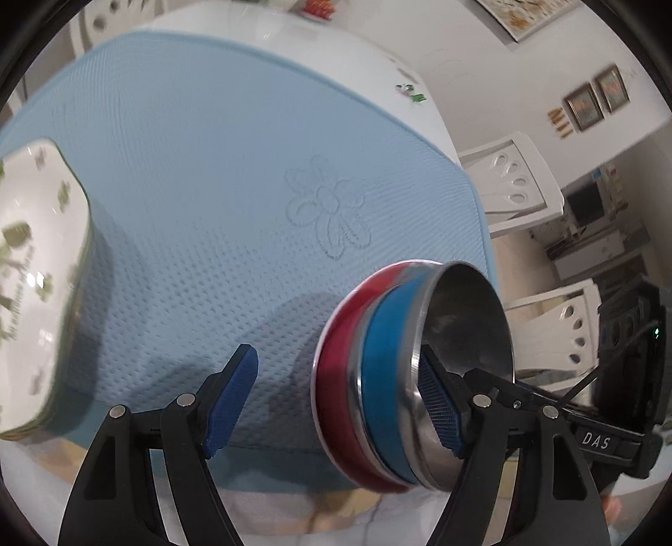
Q1. Give me the depth of the steel bowl located at (466, 336). I need it in cm. A rough figure will do. Leave out the unit.
A1. 17

Q2. How far away from the viewer does the light blue mat located at (219, 177) sit, in cm? A rough figure will do. Leave out the unit.
A2. 18

Q3. From the camera, how far is the red bowl located at (336, 370), in cm? A rough figure will do. Leave out the unit.
A3. 11

Q4. How far is the steel bowl located at (466, 336) away from the light blue mat located at (219, 177), in cm? A rough figure will do. Leave out the unit.
A4. 22

Q5. What's the distance from my viewpoint to the surface at (237, 461), in cm? A rough figure will do. Leave out the unit.
A5. 12

